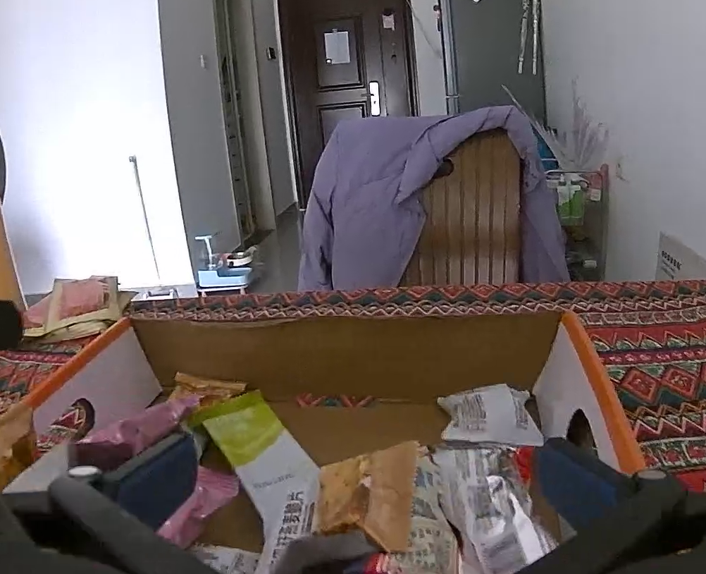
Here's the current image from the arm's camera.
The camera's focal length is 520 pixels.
| range the ribbed wooden chair at (468, 217) to pixel (426, 61) | 12 feet |
| pixel (426, 61) distance from viewpoint | 14 feet |
| lens-to-pixel (401, 199) distance | 4 feet |
| deeper of the ribbed wooden chair at (468, 217) and the cardboard box at (347, 352) | the ribbed wooden chair |
| pixel (575, 152) distance from viewpoint | 7 feet |
| deeper of pixel (694, 136) and pixel (593, 199) | pixel (593, 199) |
| pixel (170, 154) z-depth | 9 feet |
